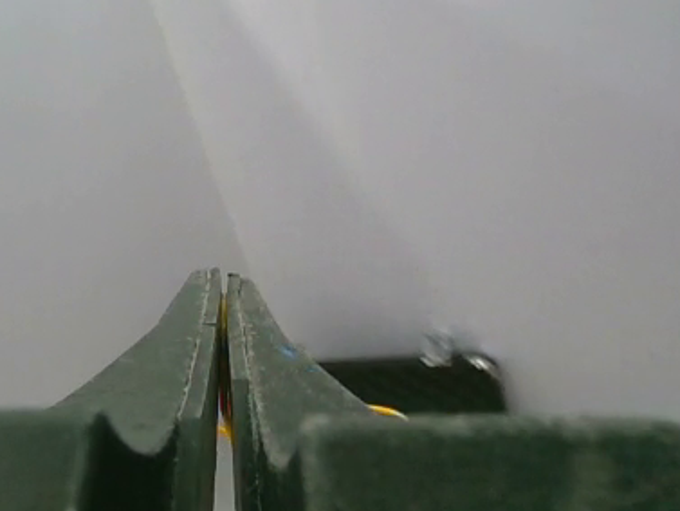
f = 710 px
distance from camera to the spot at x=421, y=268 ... 0.82 m
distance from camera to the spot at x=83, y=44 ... 0.78 m
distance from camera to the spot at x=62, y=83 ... 0.75 m
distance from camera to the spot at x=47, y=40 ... 0.74 m
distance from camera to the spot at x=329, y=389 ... 0.09 m
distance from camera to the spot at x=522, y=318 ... 0.79 m
